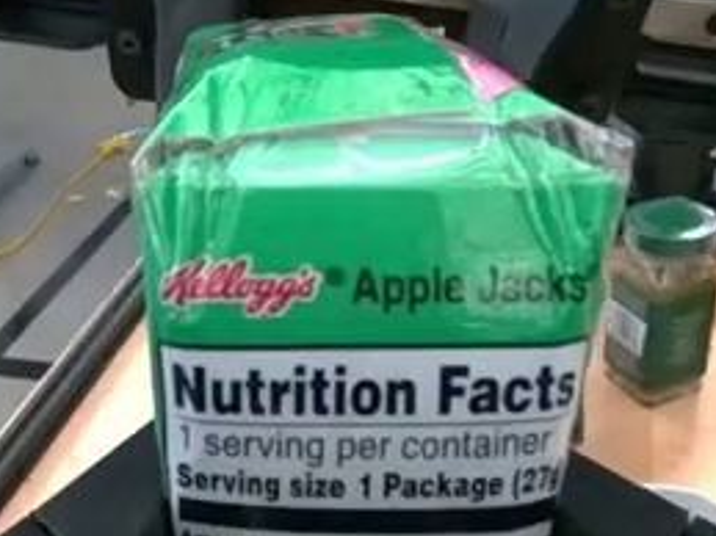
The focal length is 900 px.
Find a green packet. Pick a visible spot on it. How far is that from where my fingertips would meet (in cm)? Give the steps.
Where the fingertips would meet: pixel (336, 454), depth: about 11.0 cm
Green packet: pixel (377, 197), depth: about 6.7 cm
Ahead = object depth - fingertip depth = 6.7 - 11.0 = -4.3 cm
Right of the fingertips: about -0.1 cm
Down from the fingertips: about -2.7 cm
Distance = sqrt(ahead^2 + right^2 + down^2) = sqrt((-4.3)^2 + (-0.1)^2 + (-2.7)^2) = 5.1 cm
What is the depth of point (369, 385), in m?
0.07
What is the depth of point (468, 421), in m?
0.07
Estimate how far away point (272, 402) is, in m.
0.07
